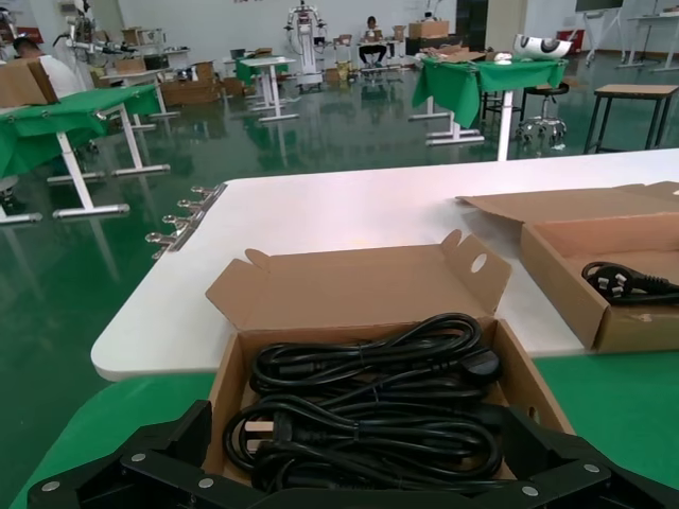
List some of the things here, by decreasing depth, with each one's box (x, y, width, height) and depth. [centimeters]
1. closed cardboard box: [161, 81, 61, 25], 624.7 cm
2. closed cardboard box: [195, 60, 19, 21], 620.6 cm
3. closed cardboard box: [116, 58, 30, 16], 580.7 cm
4. black round stool: [517, 83, 53, 61], 343.9 cm
5. closed cardboard box: [0, 58, 58, 50], 272.2 cm
6. green tablecloth: [413, 58, 152, 69], 271.2 cm
7. green tablecloth: [0, 85, 159, 93], 269.4 cm
8. wooden stool: [584, 85, 95, 69], 224.8 cm
9. metal binder clip: [177, 199, 26, 14], 81.6 cm
10. metal binder clip: [145, 232, 31, 15], 70.3 cm
11. open brown cardboard box: [460, 182, 219, 170], 51.9 cm
12. open brown cardboard box: [204, 231, 368, 253], 45.8 cm
13. coiled black power cable: [581, 261, 98, 44], 43.2 cm
14. green tablecloth: [11, 352, 668, 157], 34.1 cm
15. coiled black power cable: [223, 314, 279, 179], 33.4 cm

